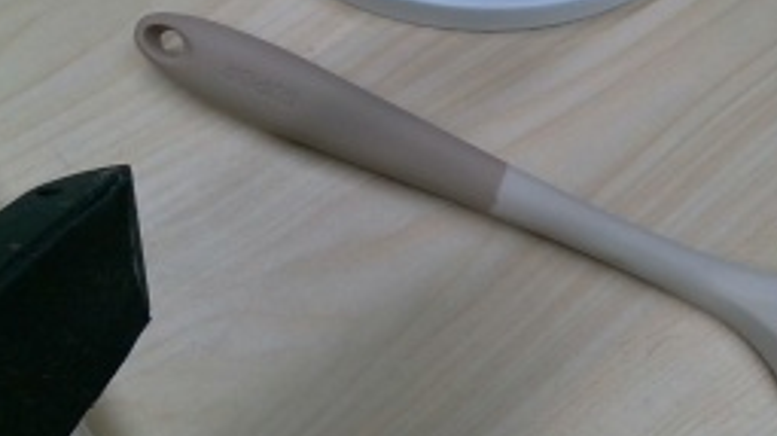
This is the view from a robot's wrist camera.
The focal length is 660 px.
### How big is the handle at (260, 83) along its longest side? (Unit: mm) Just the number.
116

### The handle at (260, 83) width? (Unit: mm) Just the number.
21

